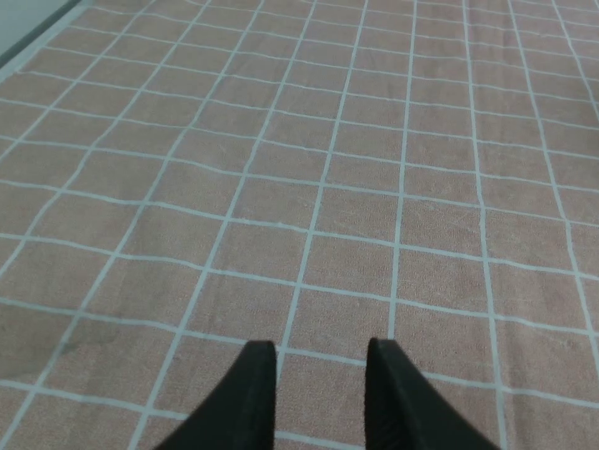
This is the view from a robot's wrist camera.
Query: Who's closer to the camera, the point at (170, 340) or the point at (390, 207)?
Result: The point at (170, 340)
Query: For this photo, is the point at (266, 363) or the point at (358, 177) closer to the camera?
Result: The point at (266, 363)
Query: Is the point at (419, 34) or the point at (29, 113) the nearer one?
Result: The point at (29, 113)
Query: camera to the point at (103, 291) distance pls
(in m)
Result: 0.279 m
